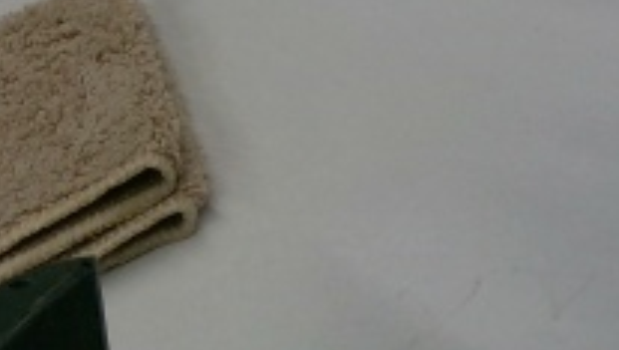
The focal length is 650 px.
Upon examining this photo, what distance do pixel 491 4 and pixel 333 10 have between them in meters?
0.05

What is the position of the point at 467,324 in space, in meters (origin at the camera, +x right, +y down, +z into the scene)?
(0.035, 0.033, 0.139)

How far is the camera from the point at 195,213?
17.8 centimetres

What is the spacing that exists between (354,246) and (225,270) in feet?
0.11

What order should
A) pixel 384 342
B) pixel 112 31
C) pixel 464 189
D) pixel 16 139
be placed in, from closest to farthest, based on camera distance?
pixel 384 342 → pixel 464 189 → pixel 16 139 → pixel 112 31

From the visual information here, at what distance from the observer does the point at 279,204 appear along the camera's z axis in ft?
0.59

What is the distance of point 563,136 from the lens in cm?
16.6

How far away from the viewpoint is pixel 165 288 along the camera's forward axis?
0.559 feet

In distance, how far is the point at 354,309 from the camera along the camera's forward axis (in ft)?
0.49

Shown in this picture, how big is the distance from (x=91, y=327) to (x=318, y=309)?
0.07 m

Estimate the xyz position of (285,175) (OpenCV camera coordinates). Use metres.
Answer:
(-0.006, 0.000, 0.185)

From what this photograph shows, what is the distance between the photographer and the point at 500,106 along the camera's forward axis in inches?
7.06

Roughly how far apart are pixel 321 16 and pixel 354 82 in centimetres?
3.9

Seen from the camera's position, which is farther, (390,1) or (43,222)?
(390,1)

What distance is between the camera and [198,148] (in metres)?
0.20

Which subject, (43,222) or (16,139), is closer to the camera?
(43,222)

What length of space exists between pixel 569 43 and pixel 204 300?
0.415 ft

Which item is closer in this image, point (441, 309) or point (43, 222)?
point (441, 309)

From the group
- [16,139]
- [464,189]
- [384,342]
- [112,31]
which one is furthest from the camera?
[112,31]

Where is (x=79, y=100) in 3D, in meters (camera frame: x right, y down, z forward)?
(-0.072, -0.023, 0.213)

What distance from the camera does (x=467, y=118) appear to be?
18.0 cm

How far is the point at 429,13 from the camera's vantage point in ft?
0.71

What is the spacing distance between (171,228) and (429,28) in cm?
10.2
